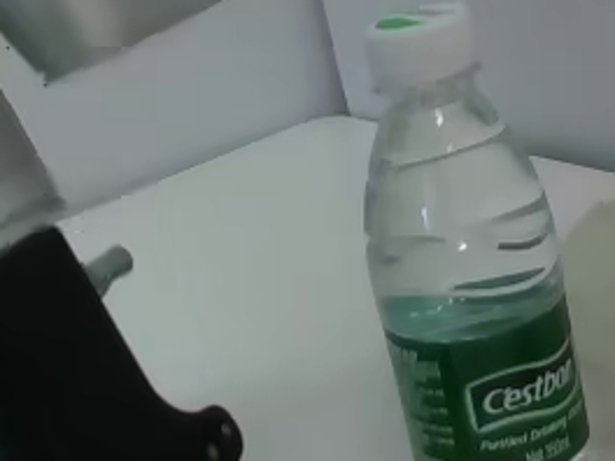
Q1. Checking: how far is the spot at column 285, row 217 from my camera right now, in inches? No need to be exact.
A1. Approximately 33 inches.

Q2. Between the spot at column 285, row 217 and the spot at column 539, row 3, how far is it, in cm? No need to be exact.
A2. I get 19 centimeters.

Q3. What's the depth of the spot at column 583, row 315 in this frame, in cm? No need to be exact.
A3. The camera is 53 centimeters from the spot at column 583, row 315.

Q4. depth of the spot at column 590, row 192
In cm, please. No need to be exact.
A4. It's roughly 77 centimeters from the lens.

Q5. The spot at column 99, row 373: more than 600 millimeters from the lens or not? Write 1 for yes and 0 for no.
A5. 0

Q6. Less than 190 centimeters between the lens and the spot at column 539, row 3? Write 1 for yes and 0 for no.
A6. 1

